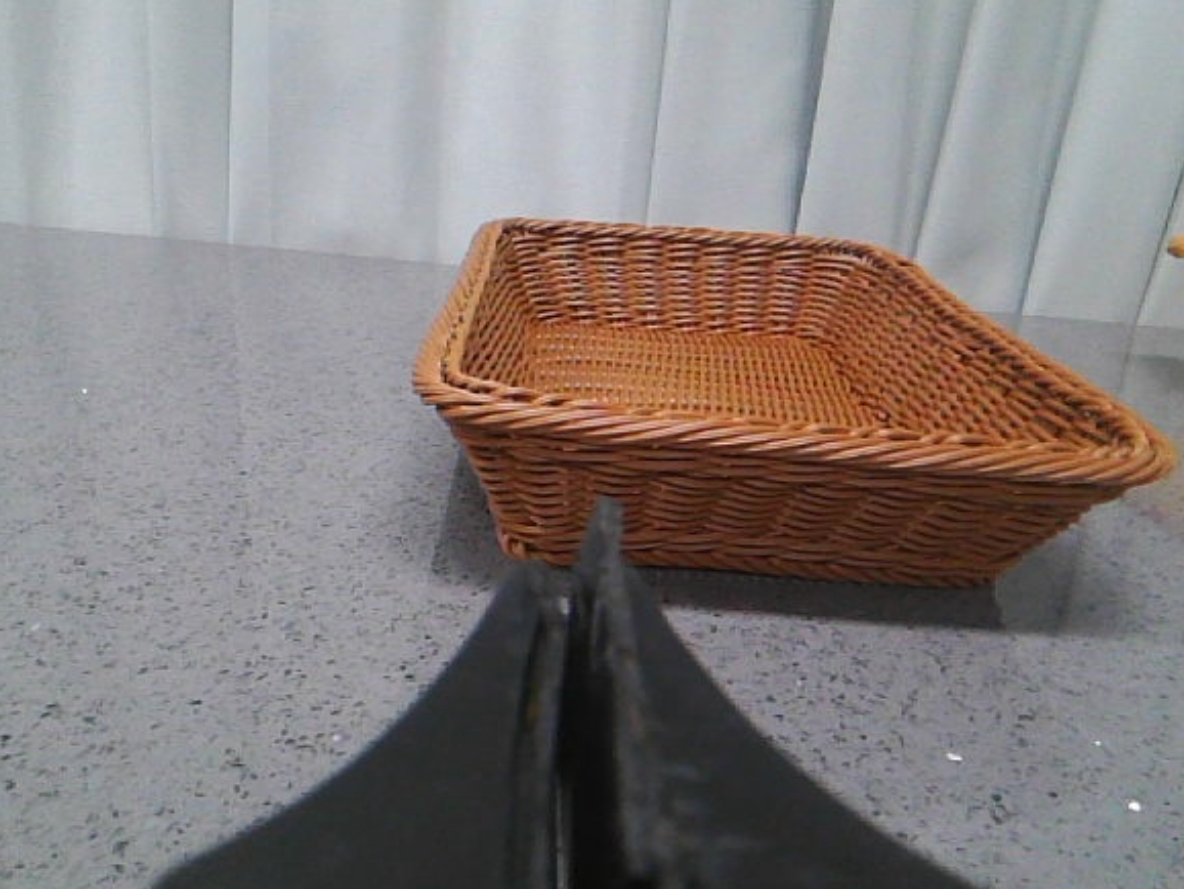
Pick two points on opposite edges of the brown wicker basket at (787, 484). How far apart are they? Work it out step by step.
True span ≈ 24.2 cm
Edges: (413, 383), (1150, 425)
Span in the image = √((1150 - 413)² + (425 - 383)²) = 738 px
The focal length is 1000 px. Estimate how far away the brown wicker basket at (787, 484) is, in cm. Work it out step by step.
Distance from the camera = focal length × true span / span in the image = 1000 × 24.2 / 738 = 32.8 cm
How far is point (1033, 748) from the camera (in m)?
0.274
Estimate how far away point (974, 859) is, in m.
0.234
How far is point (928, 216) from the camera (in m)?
0.772
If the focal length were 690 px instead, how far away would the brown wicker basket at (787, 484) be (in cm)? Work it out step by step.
Distance from the camera = focal length × true span / span in the image = 690 × 24.2 / 738 = 22.6 cm
